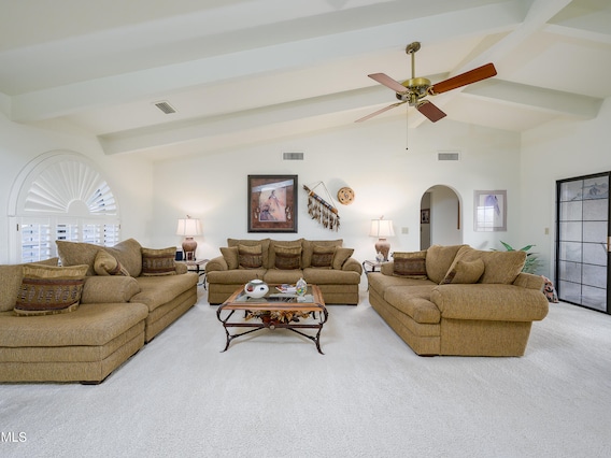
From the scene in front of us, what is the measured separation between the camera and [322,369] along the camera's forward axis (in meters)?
2.33

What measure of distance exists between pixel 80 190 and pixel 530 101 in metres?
6.66

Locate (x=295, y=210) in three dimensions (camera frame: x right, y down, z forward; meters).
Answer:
(-0.22, -0.38, 5.45)

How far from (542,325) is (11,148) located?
6415 millimetres

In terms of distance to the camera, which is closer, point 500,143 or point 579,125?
point 579,125

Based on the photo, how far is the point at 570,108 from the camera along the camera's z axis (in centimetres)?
426

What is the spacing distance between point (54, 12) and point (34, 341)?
7.70 feet

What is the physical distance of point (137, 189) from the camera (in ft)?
16.2

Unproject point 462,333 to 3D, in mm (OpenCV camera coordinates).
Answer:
(1430, 965, 2609)

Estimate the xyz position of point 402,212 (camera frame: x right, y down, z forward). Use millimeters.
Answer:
(1924, -336, 5608)

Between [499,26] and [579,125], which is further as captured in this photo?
[579,125]

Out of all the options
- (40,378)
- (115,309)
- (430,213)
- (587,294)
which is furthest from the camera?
(430,213)

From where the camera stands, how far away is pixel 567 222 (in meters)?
4.84

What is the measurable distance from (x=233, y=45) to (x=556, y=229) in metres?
5.78

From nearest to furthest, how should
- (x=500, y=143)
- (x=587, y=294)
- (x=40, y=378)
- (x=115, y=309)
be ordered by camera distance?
1. (x=40, y=378)
2. (x=115, y=309)
3. (x=587, y=294)
4. (x=500, y=143)

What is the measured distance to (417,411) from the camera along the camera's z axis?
6.07 ft

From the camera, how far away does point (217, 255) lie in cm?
546

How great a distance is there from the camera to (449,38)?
2.73 meters

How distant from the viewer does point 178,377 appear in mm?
2137

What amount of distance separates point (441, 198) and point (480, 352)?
5367 mm

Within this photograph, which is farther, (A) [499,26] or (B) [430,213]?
(B) [430,213]

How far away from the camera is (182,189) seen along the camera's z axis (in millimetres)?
5453

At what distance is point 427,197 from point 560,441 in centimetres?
686
